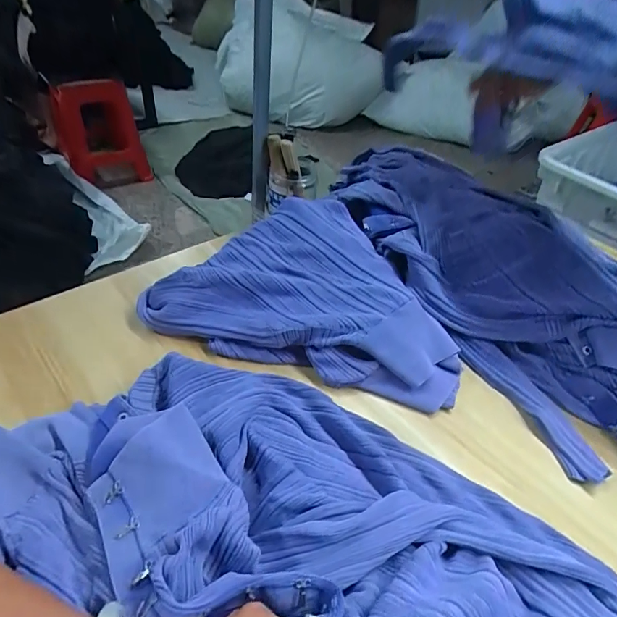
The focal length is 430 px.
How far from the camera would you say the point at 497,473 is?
433 mm

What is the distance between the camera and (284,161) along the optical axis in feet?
2.222

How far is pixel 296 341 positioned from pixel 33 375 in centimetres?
29.5

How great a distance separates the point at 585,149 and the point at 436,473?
1617mm

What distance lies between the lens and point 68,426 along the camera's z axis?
1.327 ft

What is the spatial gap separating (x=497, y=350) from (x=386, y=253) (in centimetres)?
19.0

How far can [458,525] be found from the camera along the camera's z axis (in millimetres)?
352

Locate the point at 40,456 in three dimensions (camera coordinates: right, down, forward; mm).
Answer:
(-238, 131, 380)

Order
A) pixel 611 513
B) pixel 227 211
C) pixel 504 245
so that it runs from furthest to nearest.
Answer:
pixel 227 211, pixel 504 245, pixel 611 513

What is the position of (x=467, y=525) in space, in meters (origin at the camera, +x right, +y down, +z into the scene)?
(0.131, 0.179, 0.354)

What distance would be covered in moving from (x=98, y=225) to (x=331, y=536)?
188.5 centimetres

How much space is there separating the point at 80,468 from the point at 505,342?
48.1 cm

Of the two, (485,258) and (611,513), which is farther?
(485,258)

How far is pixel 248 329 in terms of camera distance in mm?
496

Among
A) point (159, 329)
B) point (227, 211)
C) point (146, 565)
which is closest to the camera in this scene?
point (146, 565)

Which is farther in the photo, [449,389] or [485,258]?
[485,258]

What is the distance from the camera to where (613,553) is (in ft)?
1.258

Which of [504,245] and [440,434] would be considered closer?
[440,434]

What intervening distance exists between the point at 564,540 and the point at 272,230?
0.447 meters

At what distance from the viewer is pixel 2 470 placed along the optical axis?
1.245ft

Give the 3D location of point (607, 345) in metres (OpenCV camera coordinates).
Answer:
(0.350, 0.044, 0.502)

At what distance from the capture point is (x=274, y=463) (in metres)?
0.379

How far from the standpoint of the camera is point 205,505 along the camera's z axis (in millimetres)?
327
